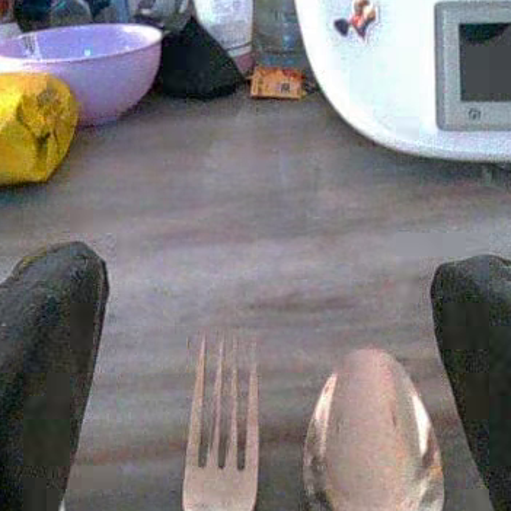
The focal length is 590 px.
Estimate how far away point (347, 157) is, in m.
0.402
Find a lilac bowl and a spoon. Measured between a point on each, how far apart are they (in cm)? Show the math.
Lilac bowl: pixel (108, 60), depth ≈ 43.7 cm
Spoon: pixel (373, 466), depth ≈ 17.6 cm
Offset in the image plane ≈ 23.9 cm
Depth offset = 43.7 - 17.6 = 26.1 cm
Total distance = √(offset in the image plane² + depth offset²) = √(23.9² + 26.1²) = 35.4 cm
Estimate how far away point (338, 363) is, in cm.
22.8
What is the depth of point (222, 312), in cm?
26.1
